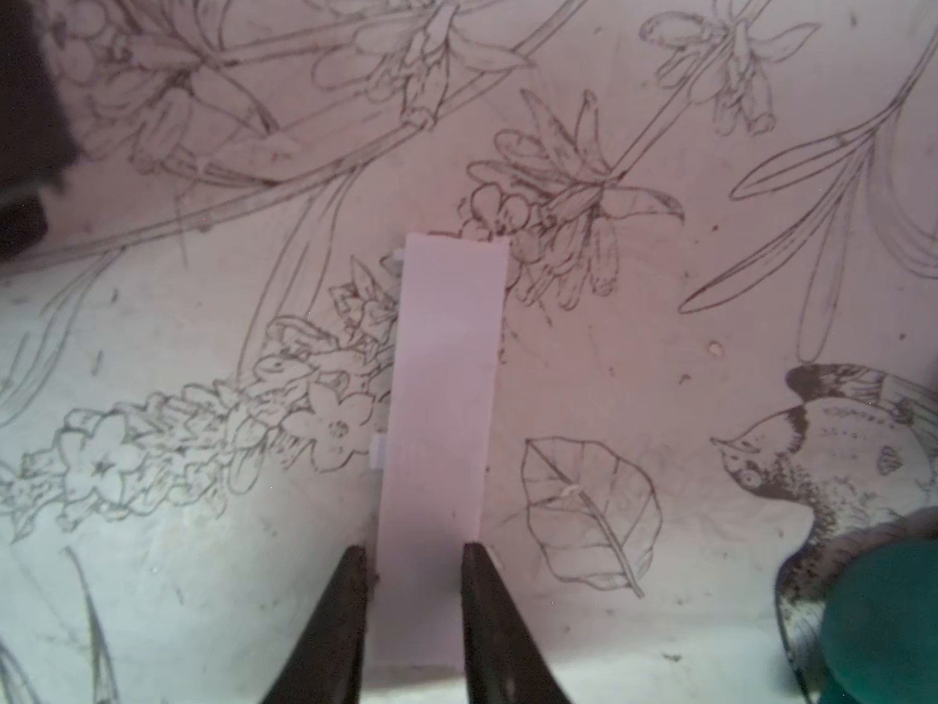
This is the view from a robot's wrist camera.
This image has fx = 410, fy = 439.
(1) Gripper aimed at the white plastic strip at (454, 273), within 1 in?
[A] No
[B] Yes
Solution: A
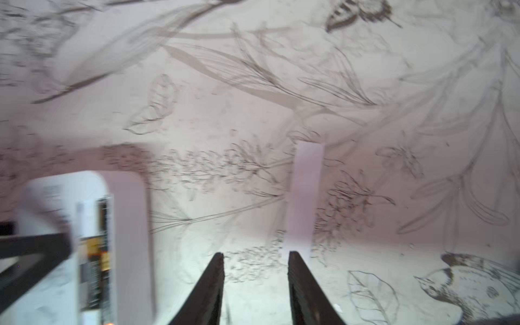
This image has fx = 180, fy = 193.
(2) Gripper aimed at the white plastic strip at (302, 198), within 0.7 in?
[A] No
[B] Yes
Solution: A
